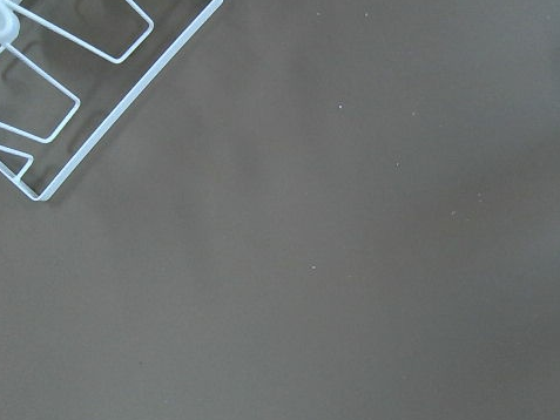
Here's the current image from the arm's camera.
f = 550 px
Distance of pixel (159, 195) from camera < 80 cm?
yes
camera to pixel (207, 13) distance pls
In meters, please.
0.458 m
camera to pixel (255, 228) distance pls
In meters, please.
0.453 m
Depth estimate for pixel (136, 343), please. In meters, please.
0.460 m
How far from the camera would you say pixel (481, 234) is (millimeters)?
437 mm
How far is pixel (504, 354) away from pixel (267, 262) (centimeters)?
20.8 cm
